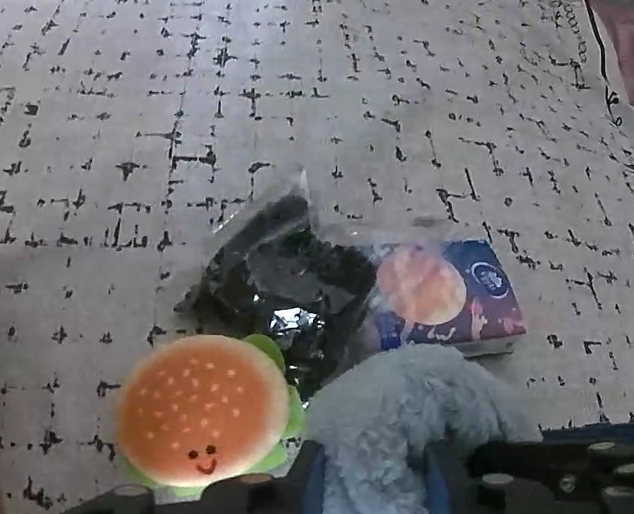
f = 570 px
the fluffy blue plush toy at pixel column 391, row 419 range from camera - 13 centimeters
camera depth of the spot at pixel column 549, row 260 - 28 centimeters
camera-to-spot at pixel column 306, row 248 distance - 20 centimeters
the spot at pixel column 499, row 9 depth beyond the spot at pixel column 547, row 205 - 15 centimeters
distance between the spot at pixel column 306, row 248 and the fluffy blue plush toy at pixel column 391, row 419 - 8 centimeters
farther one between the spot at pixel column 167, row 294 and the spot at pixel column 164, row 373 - the spot at pixel column 167, row 294
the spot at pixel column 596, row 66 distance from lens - 48 centimeters
